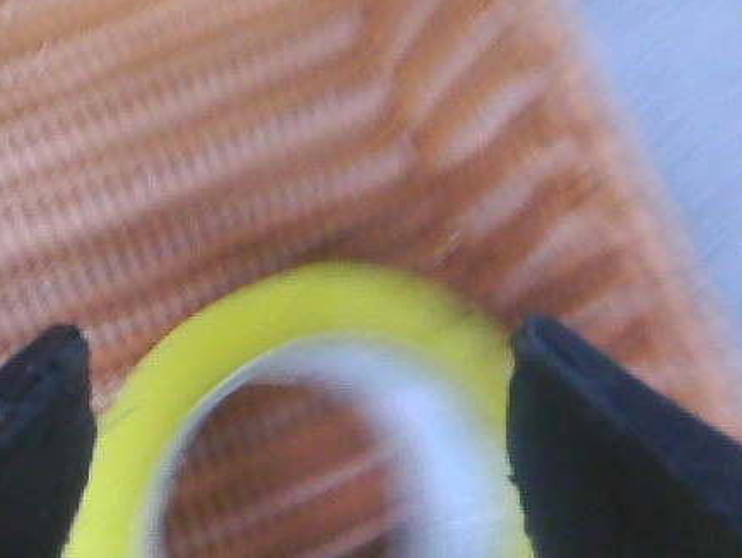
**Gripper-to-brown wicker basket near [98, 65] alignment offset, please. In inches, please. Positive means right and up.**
-2.5, 0.4

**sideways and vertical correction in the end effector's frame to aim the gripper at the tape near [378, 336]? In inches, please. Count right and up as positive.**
0.9, -1.7

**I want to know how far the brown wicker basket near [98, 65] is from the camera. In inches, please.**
11.0

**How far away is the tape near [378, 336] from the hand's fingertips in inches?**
4.1

